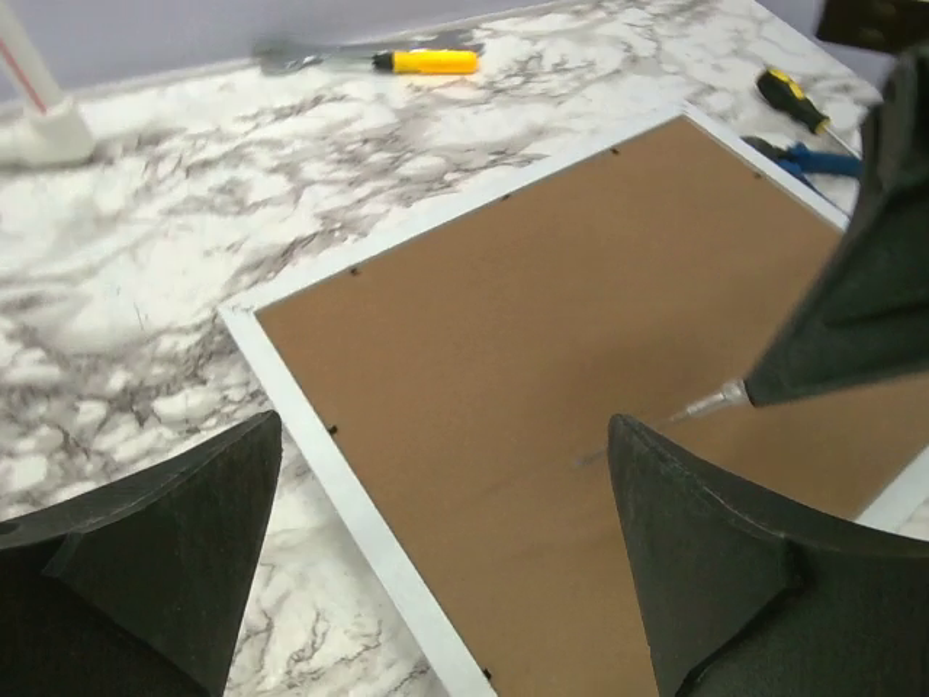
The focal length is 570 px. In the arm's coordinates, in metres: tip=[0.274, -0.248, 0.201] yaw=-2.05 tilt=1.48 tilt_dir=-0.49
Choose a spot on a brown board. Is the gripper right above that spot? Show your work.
Brown board: pixel (581, 334)
Going straight down, the gripper lands at: (427, 581)
Error right in the image ≈ 0.095 m
Error up in the image ≈ 0.155 m
Image right, in the arm's axes = (cos(yaw), sin(yaw)) = (cos(-2.05), sin(-2.05)) = (-0.461, -0.887)
Image up, in the arm's axes = (-sin(yaw), cos(yaw)) = (0.887, -0.461)
Move = error right × image right + error up × image up = 0.095 × (-0.461, -0.887) + 0.155 × (0.887, -0.461) = (0.094, -0.156) m
New position = tip + move = (0.274, -0.248) + (0.094, -0.156) = (0.368, -0.404) m
Length of the move = √(0.094² + (-0.156)²) = 0.182 m
Lined up (within 0.02 m)? 0.182 ≥ 0.02, so no
